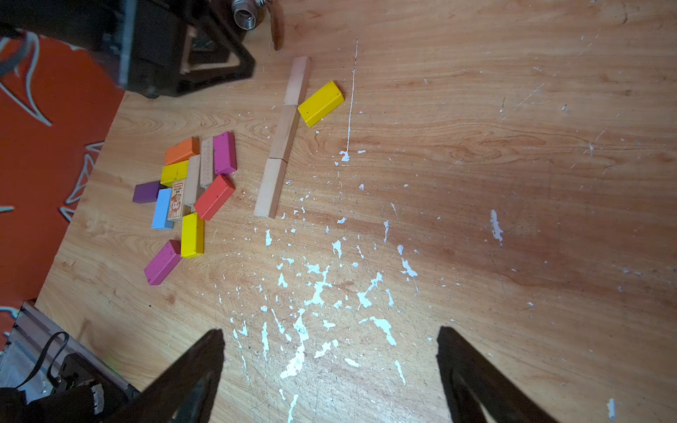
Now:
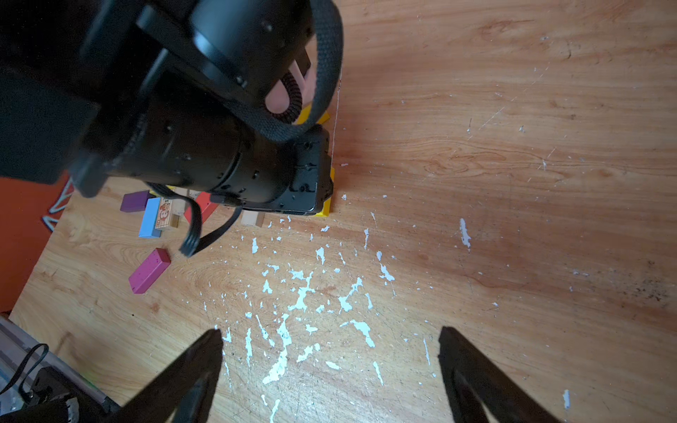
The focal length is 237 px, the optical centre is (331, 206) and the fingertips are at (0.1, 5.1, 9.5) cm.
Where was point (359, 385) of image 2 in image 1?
[380, 383]
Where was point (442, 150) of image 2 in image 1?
[471, 134]
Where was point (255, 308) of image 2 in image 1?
[270, 302]
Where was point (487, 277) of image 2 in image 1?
[522, 274]
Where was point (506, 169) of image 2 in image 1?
[545, 154]
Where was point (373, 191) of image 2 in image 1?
[394, 181]
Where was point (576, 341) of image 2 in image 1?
[624, 346]
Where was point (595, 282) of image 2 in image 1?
[649, 282]
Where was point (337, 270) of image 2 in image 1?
[355, 264]
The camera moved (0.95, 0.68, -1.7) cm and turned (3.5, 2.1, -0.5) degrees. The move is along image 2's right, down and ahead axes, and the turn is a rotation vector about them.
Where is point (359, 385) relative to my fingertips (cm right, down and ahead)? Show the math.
In image 1: (380, 383)
Lens distortion: small
With the camera's turn undone = (380, 383) rotated by (-3.5, -2.1, 0.5) degrees = (372, 406)
Shift in y = 406 - 385 = 21 px
Pixels from centre = 406 - 206 = 200 px
Depth = (focal length * move down - pixels from centre * move ahead) / shift = (237 * 0.68 - 200 * (-1.7)) / 21 = (161.16 - (-340)) / 21 = 501.16 / 21 = 23.9 cm
Right of the camera: about 2.8 cm
Down from the camera: about 16.8 cm
Offset = (right, down, depth) - fingertips = (2.8, 16.8, 23.9) - (0.1, 5.1, 9.5) = (2.7, 11.7, 14.4) cm
Would the fingertips close on that exact spot? no
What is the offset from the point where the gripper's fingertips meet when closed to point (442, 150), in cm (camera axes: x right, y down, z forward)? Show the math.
In image 1: (471, 134)
Lens distortion: small
With the camera's turn undone = (471, 134) rotated by (-3.5, -2.1, 0.5) degrees = (458, 152)
Shift in x = 458 - 442 = 16 px
Pixels from centre = 458 - 331 = 127 px
Depth = (focal length * move right - pixels from centre * move ahead) / shift = (237 * 0.95 - 127 * (-1.7)) / 16 = (225.15 - (-215.9)) / 16 = 441.05 / 16 = 27.6 cm
Right of the camera: about 13.0 cm
Down from the camera: about -6.1 cm
Offset = (right, down, depth) - fingertips = (13.0, -6.1, 27.6) - (0.1, 5.1, 9.5) = (12.9, -11.2, 18.1) cm
Would the fingertips close on that exact spot? no
